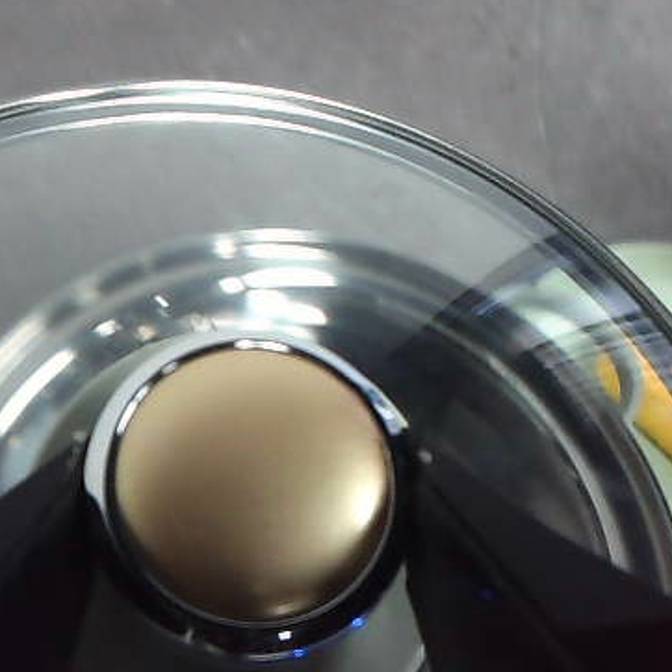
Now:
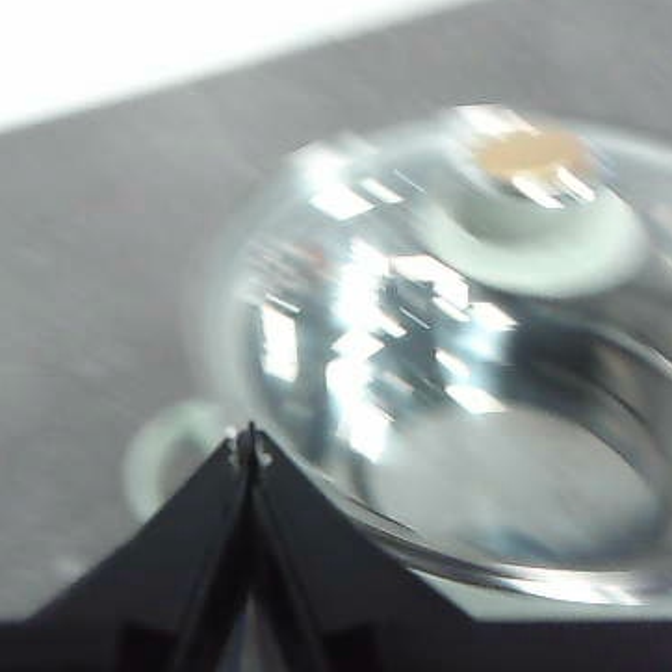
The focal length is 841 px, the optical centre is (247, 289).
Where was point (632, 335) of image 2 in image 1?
hidden
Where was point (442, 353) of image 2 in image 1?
hidden
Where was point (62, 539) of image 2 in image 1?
out of view
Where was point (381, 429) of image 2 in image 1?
hidden
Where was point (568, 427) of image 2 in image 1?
hidden
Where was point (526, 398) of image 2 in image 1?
hidden
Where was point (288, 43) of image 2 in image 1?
out of view
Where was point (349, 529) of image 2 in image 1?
on the gripper
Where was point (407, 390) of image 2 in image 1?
hidden
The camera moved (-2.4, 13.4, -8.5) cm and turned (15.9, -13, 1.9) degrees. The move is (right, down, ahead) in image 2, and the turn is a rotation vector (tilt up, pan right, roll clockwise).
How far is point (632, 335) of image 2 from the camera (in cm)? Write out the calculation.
In image 1: hidden, so can't triangulate
Depth by eye ≈ 39.3 cm
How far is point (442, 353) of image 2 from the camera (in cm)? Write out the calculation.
In image 1: hidden, so can't triangulate
Depth by eye ≈ 42.3 cm
